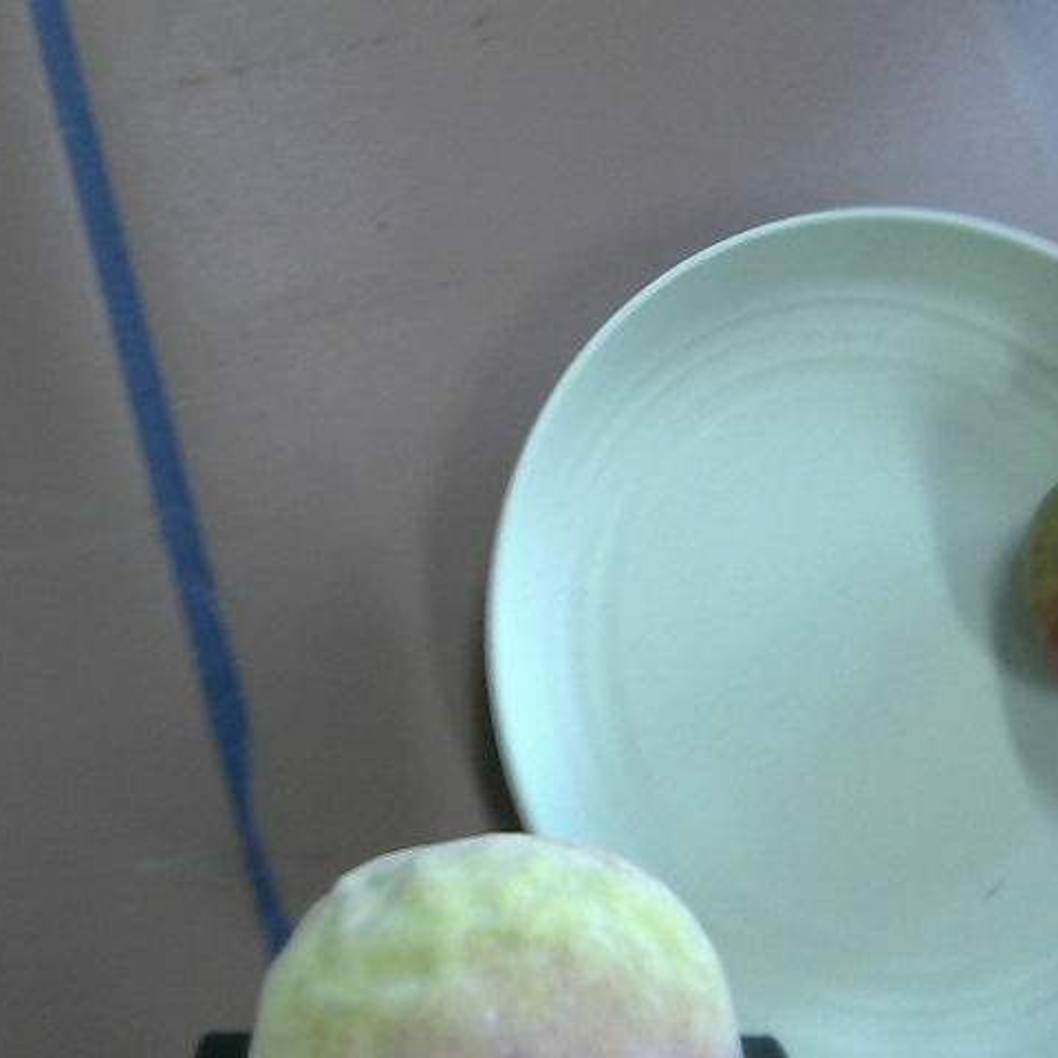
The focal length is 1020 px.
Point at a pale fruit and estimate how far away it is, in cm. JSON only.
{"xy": [486, 946], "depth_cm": 12.3}
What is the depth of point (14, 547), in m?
0.27
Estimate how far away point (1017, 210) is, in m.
0.32
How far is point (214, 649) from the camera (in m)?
0.27
